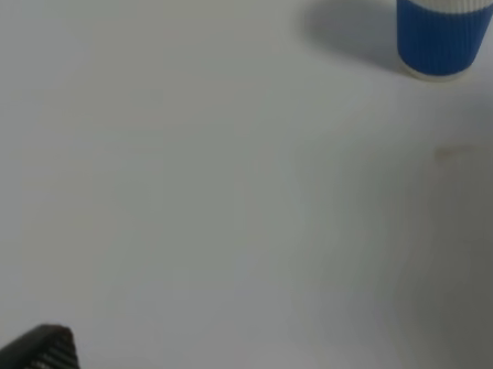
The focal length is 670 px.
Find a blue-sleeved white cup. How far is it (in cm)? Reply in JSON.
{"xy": [442, 17], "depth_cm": 42.4}
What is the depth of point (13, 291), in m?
0.39
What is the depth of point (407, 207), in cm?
42.2
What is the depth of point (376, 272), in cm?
39.4
